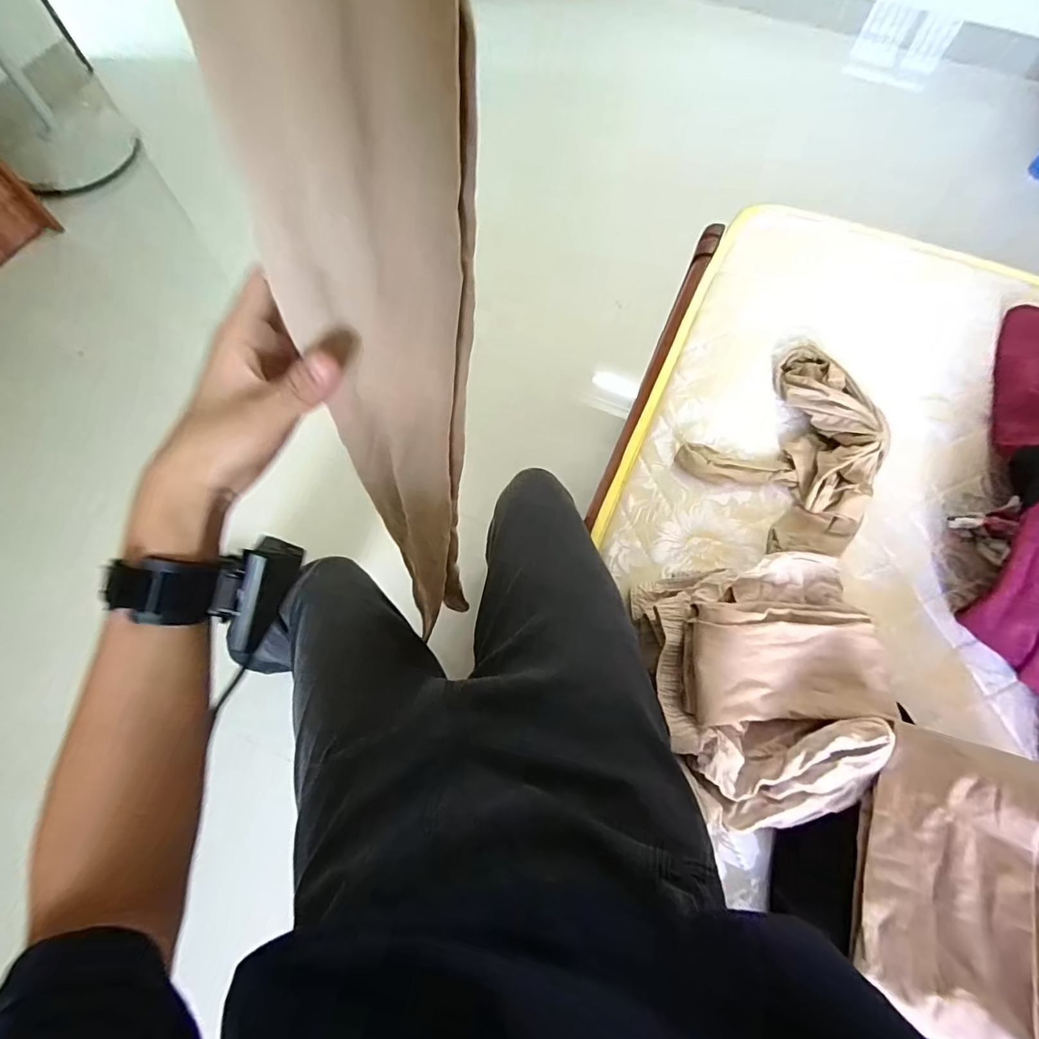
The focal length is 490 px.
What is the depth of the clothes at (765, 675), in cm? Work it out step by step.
Endpoints: (723, 571), (801, 825)
True size ≈ 26.9 cm
Apparent size = √((801 − 723)² + (825 − 571)²) = 266 px
Depth = focal length × true size / apparent size = 490 × 26.9 / 266 = 49.6 cm
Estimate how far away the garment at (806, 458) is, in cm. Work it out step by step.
Endpoints: (796, 345), (837, 557)
True size ≈ 27.0 cm
Apparent size = √((837 − 796)² + (557 − 345)²) = 216 px
Depth = focal length × true size / apparent size = 490 × 27.0 / 216 = 61.2 cm
